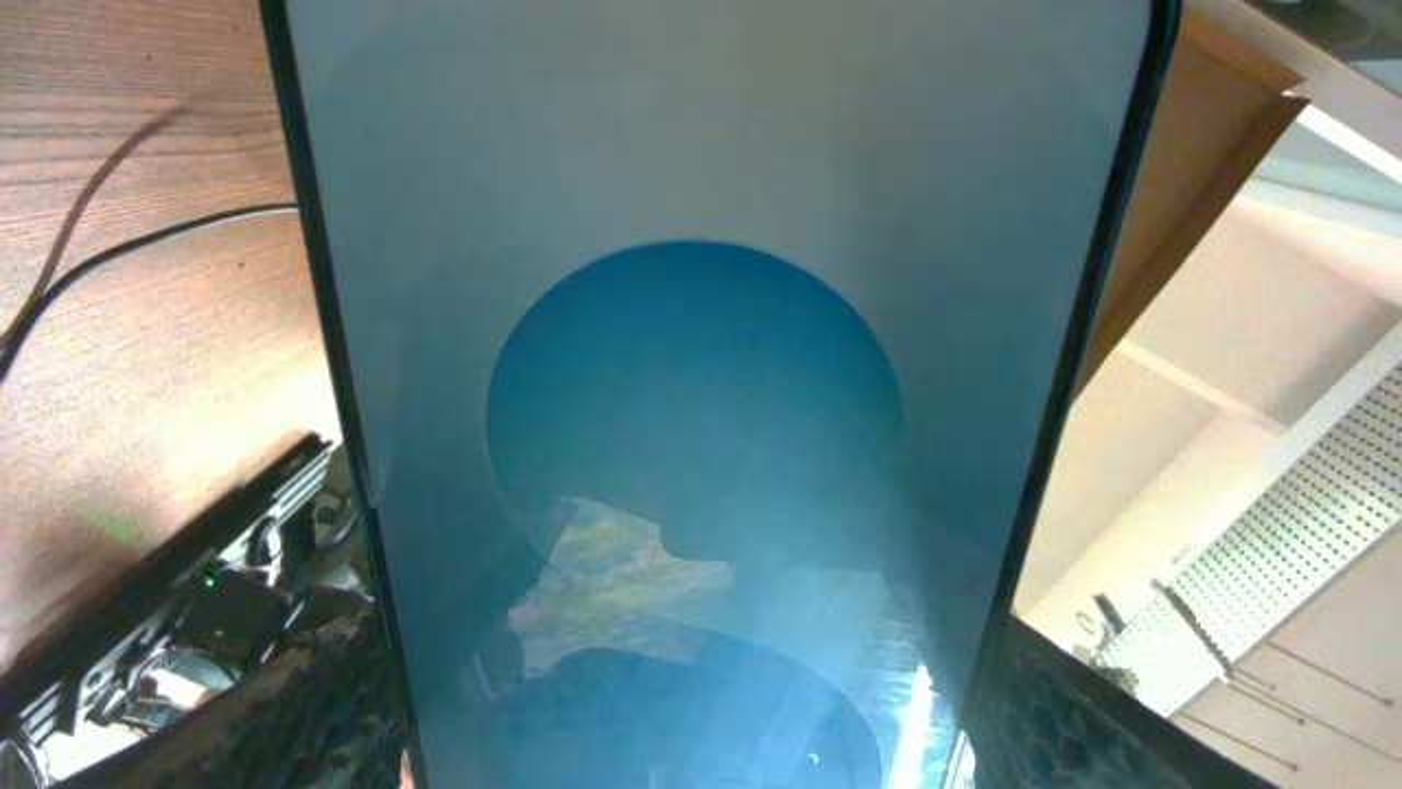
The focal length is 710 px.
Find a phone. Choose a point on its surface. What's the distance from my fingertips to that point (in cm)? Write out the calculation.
Where the fingertips would meet: at (695, 647), depth ≈ 9.5 cm
Phone: at (713, 229), depth ≈ 7.1 cm
Ahead = object depth − fingertip depth = 7.1 − 9.5 = -2.4 cm
Right of the fingertips ≈ 0.2 cm
Down from the fingertips ≈ -5.0 cm
Total distance = √(ahead² + right² + down²) = √((-2.4)² + 0.2² + (-5.0)²) = 5.5 cm
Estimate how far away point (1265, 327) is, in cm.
265.7
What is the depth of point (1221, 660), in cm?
255.2
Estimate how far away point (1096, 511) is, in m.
2.965
